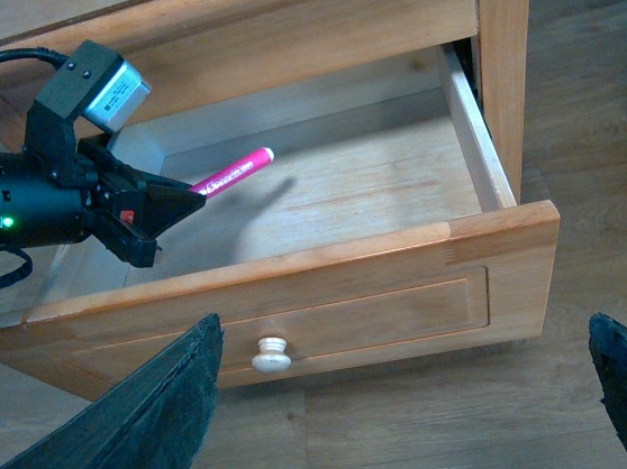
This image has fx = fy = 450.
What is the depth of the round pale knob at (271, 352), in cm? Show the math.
Physical size ≈ 2.3 cm
Edges: (271, 337), (271, 373)
Apparent size = 373 - 337 = 36 px
Distance from the camera = focal length × physical size / apparent size = 450 × 2.3 / 36 = 28.8 cm
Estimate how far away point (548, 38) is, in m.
1.033
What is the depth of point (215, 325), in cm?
9.8
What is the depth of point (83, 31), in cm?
31.0
